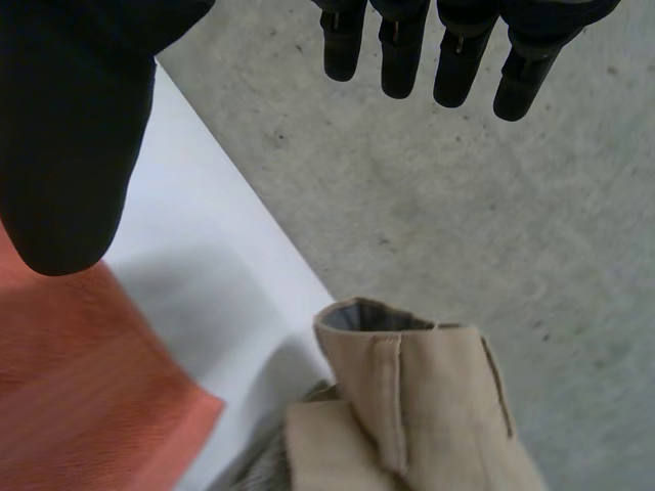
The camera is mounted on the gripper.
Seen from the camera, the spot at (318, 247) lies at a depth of 57.5 centimeters.
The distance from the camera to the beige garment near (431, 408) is 16.7 centimeters.
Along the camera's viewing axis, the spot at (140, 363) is 22.4 centimeters out.
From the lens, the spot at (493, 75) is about 49.3 centimeters away.
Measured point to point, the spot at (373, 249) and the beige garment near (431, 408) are 40.0 centimeters apart.
